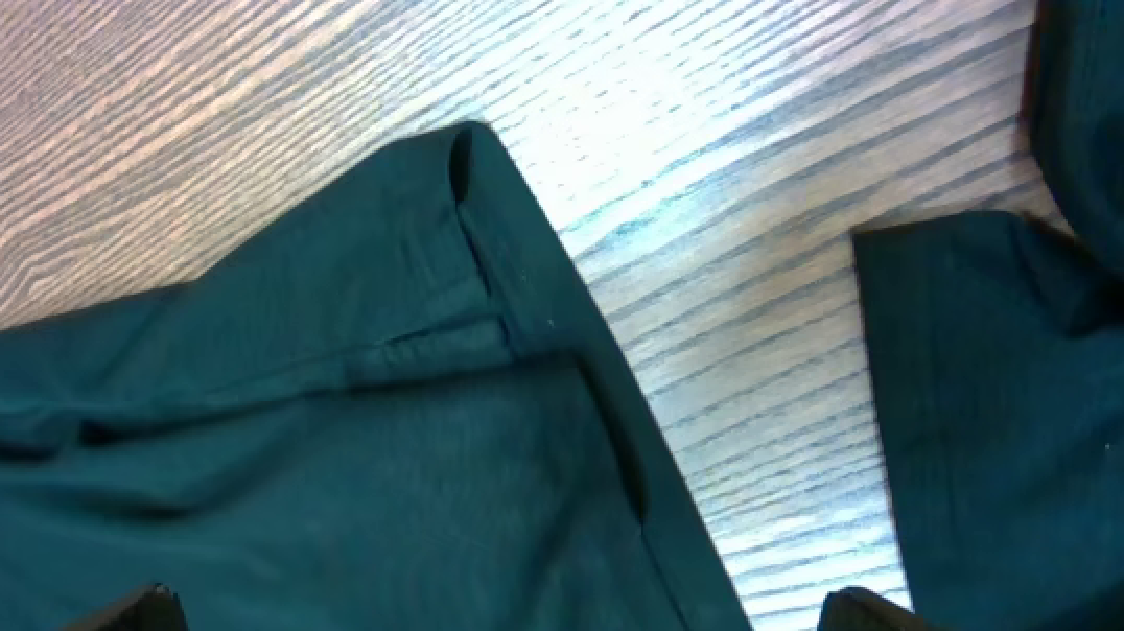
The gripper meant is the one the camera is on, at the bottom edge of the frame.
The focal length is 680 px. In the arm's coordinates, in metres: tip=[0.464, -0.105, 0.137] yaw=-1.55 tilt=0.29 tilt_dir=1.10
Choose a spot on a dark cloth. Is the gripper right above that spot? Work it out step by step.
Dark cloth: at (1018, 314)
Where the gripper would land: (610, 362)
Gap right in the picture ≈ 0.113 m
Gap up in the picture ≈ 0.024 m
Picture right, in the arm's axes = (cos(yaw), sin(yaw)) = (cos(-1.55), sin(-1.55)) = (0.021, -1.000)
Picture up, in the arm's axes = (-sin(yaw), cos(yaw)) = (1.000, 0.021)
Move = gap right * picture right + gap up * picture up = 0.113 * (0.021, -1.000) + 0.024 * (1.000, 0.021) = (0.026, -0.112) m
Goal = tip + move = (0.464, -0.105) + (0.026, -0.112) = (0.490, -0.217) m
Distance to move = sqrt(0.026^2 + (-0.112)^2) = 0.115 m
Lined up (within 0.02 m)? 0.115 >= 0.02, so no
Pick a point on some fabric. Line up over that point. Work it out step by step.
Fabric: at (331, 437)
Where the gripper would land: (610, 362)
Gap right in the picture ≈ -0.105 m
Gap up in the picture ≈ -0.038 m
Picture right, in the arm's axes = (cos(yaw), sin(yaw)) = (cos(-1.55), sin(-1.55)) = (0.021, -1.000)
Picture up, in the arm's axes = (-sin(yaw), cos(yaw)) = (1.000, 0.021)
Move = gap right * picture right + gap up * picture up = -0.105 * (0.021, -1.000) + (-0.038) * (1.000, 0.021) = (-0.040, 0.104) m
Goal = tip + move = (0.464, -0.105) + (-0.040, 0.104) = (0.424, -0.001) m
Distance to move = sqrt((-0.040)^2 + 0.104^2) = 0.111 m
Already lined up (within 0.02 m)? 0.111 >= 0.02, so no
